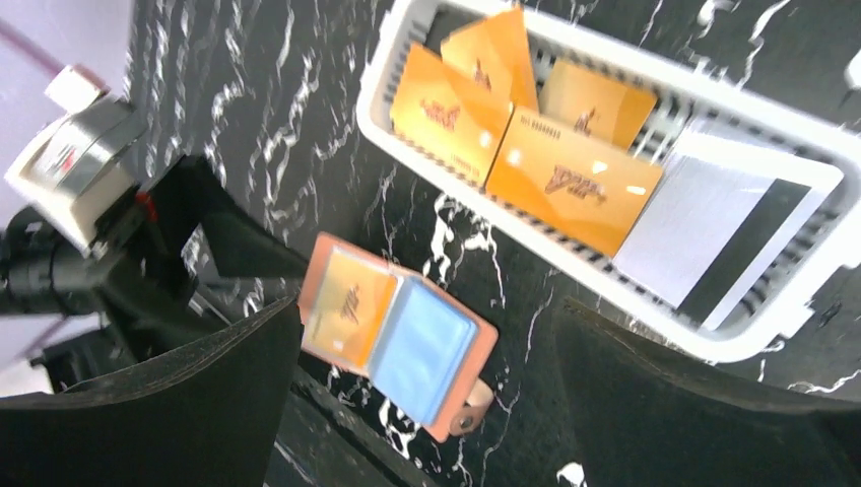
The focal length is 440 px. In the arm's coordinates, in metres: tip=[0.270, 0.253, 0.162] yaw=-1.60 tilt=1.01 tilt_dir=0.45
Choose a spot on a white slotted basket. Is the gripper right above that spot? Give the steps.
White slotted basket: pixel (773, 311)
Spot straight below the gripper: (570, 272)
Gap right in the image ~ 0.099 m
Gap up in the image ~ -0.010 m
Image right, in the arm's axes = (cos(yaw), sin(yaw)) = (cos(-1.60), sin(-1.60)) = (-0.029, -1.000)
Image up, in the arm's axes = (-sin(yaw), cos(yaw)) = (1.000, -0.029)
Move = gap right * image right + gap up * image up = 0.099 * (-0.029, -1.000) + (-0.010) * (1.000, -0.029) = (-0.013, -0.099) m
New position = tip + move = (0.270, 0.253) + (-0.013, -0.099) = (0.257, 0.154) m
Length of the move = sqrt((-0.013)**2 + (-0.099)**2) = 0.100 m
Lined up (within 0.02 m)? 0.100 >= 0.02, so no
